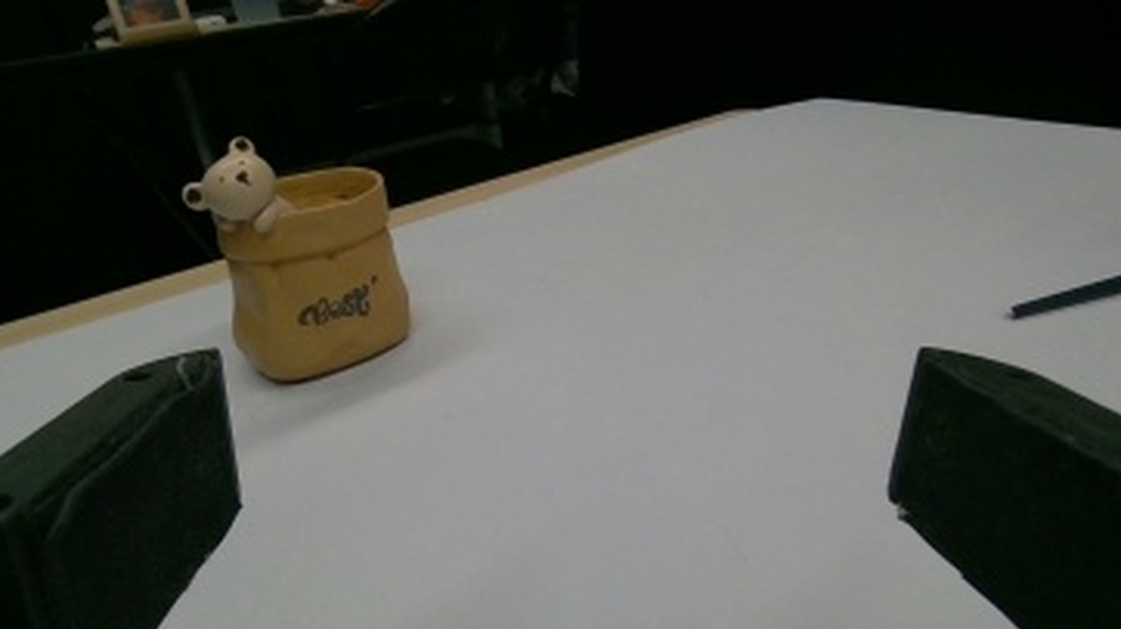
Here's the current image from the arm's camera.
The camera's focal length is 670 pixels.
Query: Is the tan fabric pot seen at x=314, y=271 too wide relative to a 1 inch gripper opening? Write 1 for yes and 0 for no.
Result: 1
Query: Does the tan fabric pot seen at x=314, y=271 have to move left or right to be centred horizontally in the picture?
Result: right
